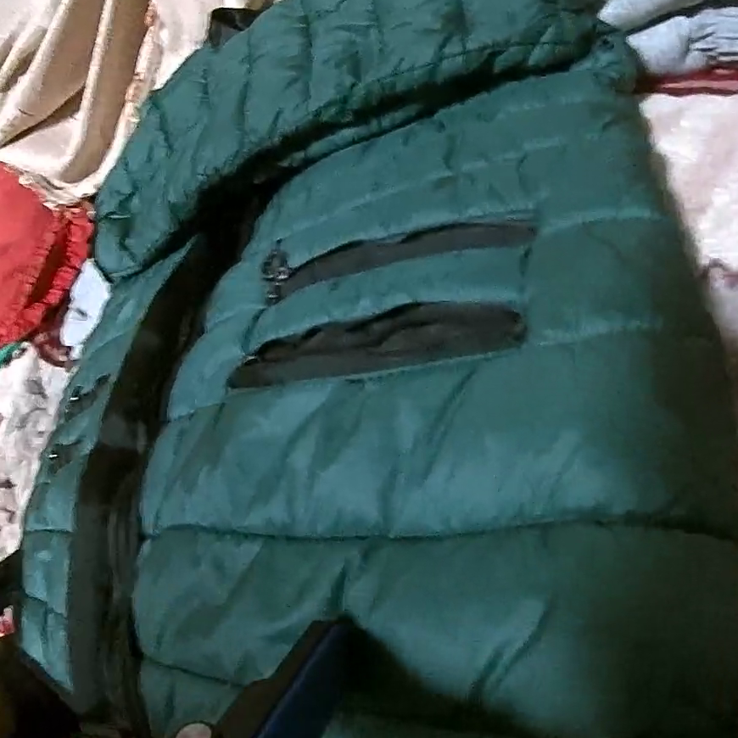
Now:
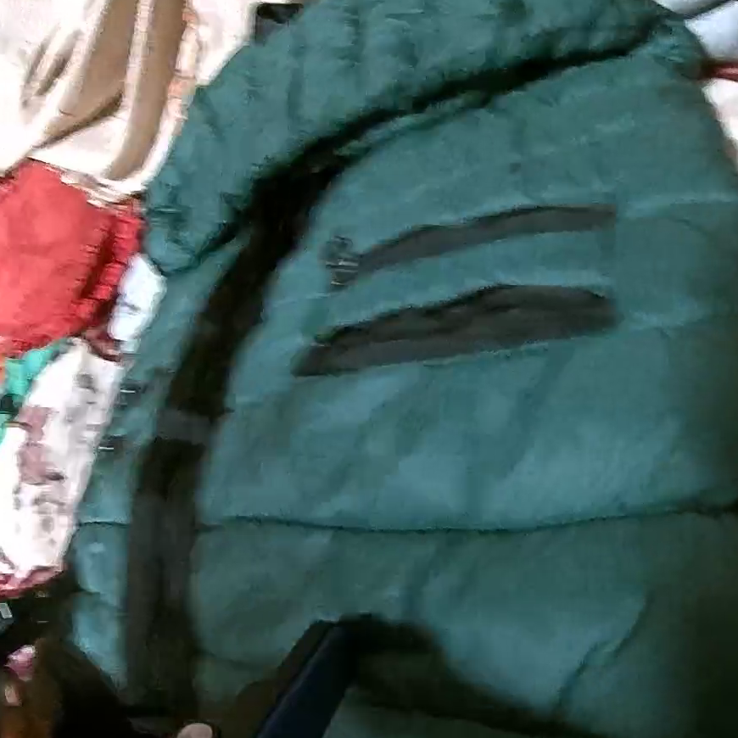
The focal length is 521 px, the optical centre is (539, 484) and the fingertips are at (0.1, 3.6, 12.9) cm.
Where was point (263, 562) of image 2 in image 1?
[199, 570]
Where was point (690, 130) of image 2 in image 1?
[614, 146]
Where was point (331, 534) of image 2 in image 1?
[261, 542]
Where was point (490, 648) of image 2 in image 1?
[408, 649]
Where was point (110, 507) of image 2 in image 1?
[57, 515]
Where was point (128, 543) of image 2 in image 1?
[73, 551]
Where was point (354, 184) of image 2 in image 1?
[294, 197]
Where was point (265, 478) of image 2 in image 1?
[201, 488]
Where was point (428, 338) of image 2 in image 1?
[352, 352]
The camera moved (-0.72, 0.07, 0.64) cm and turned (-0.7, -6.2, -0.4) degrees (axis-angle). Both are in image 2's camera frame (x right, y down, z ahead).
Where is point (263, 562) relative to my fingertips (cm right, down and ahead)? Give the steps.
Match in image 1: (199, 570)
Lens distortion: too large to triangulate
Estimated depth ≈ 13.9 cm
Right of the camera ≈ -8.3 cm
Down from the camera ≈ 2.3 cm
From the fingertips = (right, down, depth) - fingertips = (-8.3, 2.3, 13.9) - (0.1, 3.6, 12.9) = (-8.4, -1.3, 1.0) cm
Is that point where the fingertips would close? no
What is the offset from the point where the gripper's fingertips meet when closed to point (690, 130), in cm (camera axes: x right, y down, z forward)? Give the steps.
Match in image 1: (614, 146)
Lens distortion: too large to triangulate
Estimated depth ≈ 13.7 cm
Right of the camera ≈ 5.0 cm
Down from the camera ≈ -11.7 cm
From the fingertips = (right, down, depth) - fingertips = (5.0, -11.7, 13.7) - (0.1, 3.6, 12.9) = (4.9, -15.3, 0.8) cm
Is that point where the fingertips would close? no
